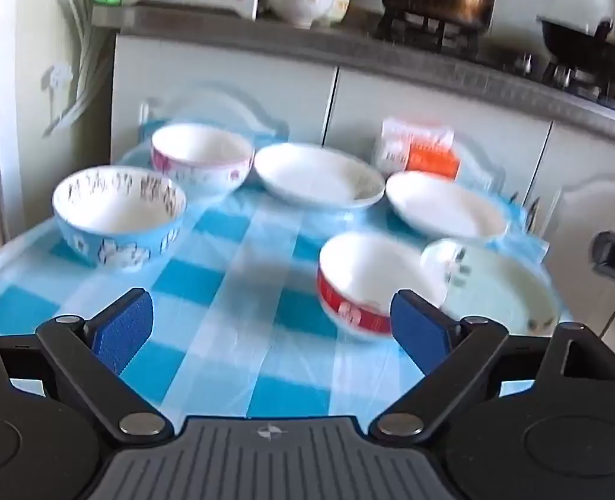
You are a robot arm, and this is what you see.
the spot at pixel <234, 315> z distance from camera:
36 centimetres.
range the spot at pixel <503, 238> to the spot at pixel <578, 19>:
92 centimetres.
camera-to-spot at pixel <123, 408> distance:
6 centimetres.
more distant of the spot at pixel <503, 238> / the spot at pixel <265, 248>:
The spot at pixel <503, 238>.
